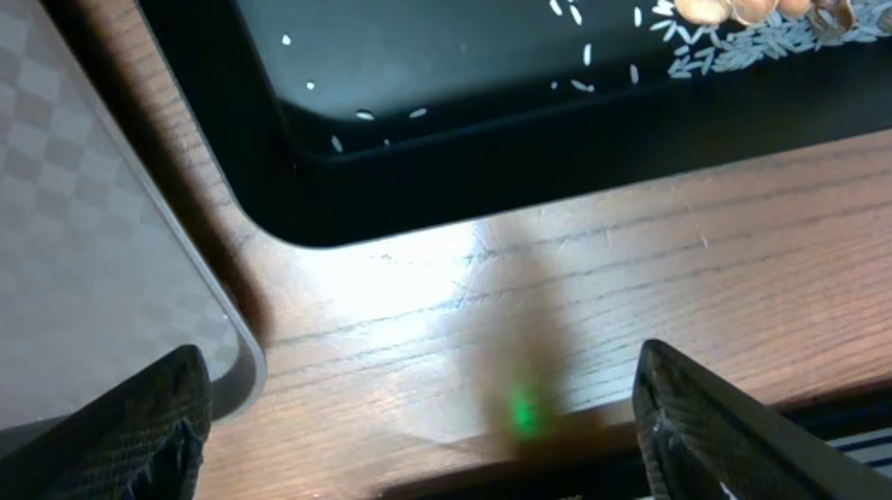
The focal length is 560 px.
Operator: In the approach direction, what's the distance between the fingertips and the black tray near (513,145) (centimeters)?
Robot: That'd be 10.7 centimeters.
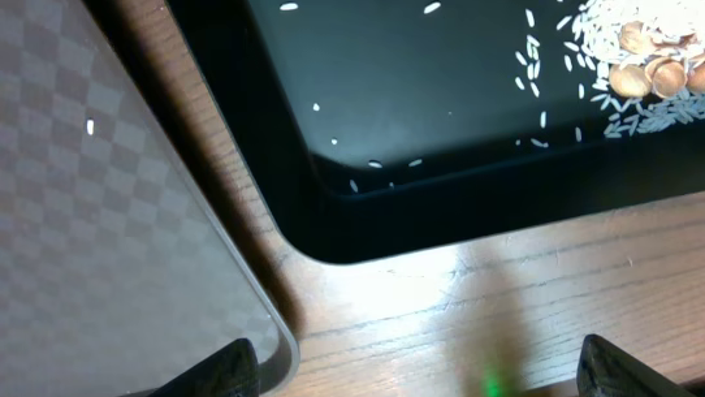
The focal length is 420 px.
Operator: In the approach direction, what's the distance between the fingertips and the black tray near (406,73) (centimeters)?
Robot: That'd be 11.3 centimeters.
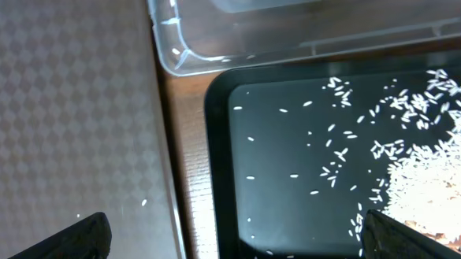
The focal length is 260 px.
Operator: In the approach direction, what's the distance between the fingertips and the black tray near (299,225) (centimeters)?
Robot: That'd be 10.1 centimeters.
